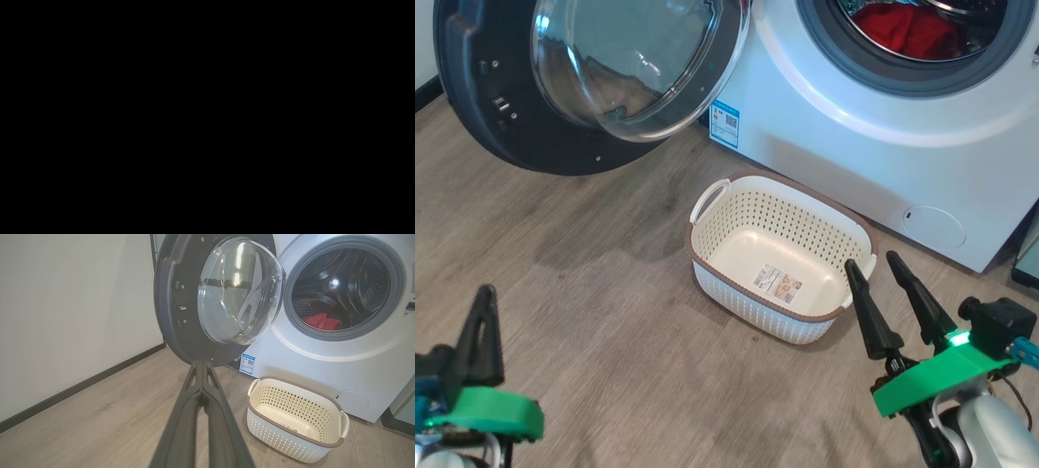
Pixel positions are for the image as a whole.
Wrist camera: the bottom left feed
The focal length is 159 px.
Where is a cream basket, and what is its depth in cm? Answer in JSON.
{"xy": [291, 438], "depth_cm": 45.8}
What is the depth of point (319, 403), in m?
0.58
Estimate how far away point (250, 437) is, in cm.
59.0
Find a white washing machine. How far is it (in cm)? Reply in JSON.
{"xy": [323, 370], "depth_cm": 63.2}
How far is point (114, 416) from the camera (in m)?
0.70
